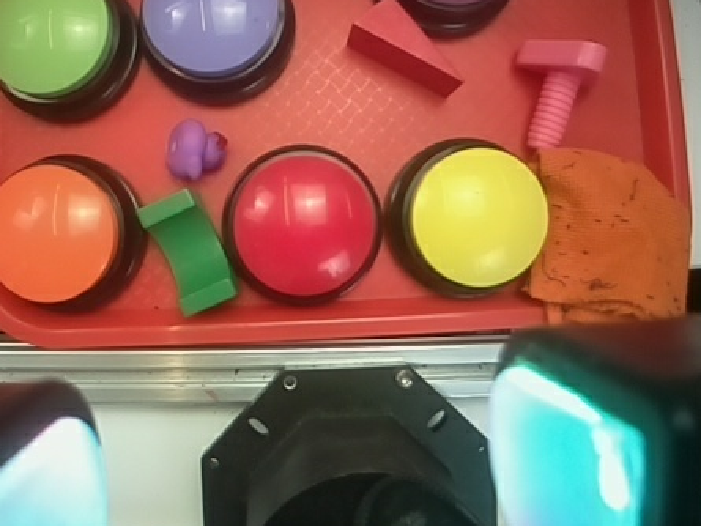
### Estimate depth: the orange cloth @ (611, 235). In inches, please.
12.1 inches.

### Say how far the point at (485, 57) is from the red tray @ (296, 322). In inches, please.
7.8 inches.

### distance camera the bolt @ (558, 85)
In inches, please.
12.1 inches.

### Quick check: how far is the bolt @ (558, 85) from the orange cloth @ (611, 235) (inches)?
3.6 inches.

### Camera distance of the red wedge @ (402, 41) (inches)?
11.5 inches.

